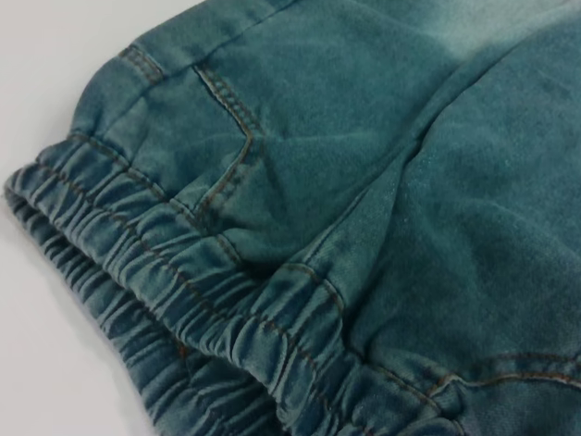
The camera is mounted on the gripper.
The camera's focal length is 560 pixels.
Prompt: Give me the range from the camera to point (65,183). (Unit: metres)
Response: 0.237 meters from the camera.

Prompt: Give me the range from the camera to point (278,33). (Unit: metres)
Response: 0.325 meters from the camera.

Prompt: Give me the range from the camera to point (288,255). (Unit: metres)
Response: 0.237 meters from the camera.

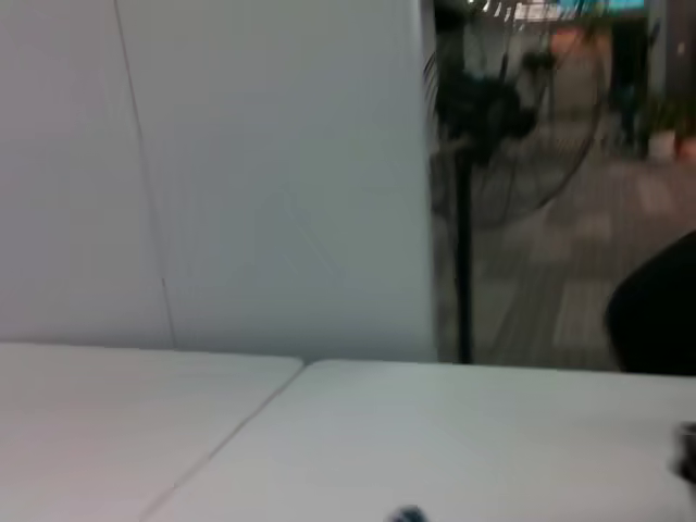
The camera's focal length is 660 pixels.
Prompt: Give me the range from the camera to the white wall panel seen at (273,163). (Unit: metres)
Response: 0.812 meters from the camera.

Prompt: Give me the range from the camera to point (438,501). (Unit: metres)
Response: 0.517 meters from the camera.

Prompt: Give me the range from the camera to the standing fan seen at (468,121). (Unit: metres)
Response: 1.483 meters from the camera.

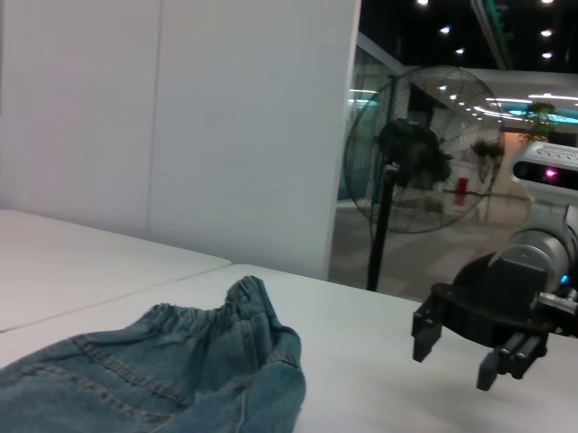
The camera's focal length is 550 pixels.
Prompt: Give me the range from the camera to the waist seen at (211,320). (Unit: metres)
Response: 0.537 meters from the camera.

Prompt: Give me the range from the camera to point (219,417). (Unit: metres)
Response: 0.414 meters from the camera.

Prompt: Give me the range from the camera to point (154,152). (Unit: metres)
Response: 1.068 meters from the camera.

